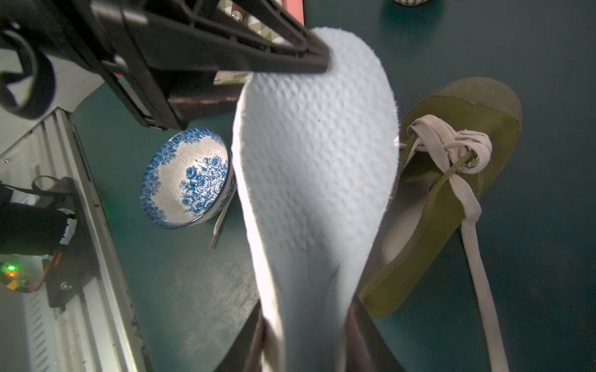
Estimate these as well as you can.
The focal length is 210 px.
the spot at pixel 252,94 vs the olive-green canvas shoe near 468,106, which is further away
The olive-green canvas shoe near 468,106
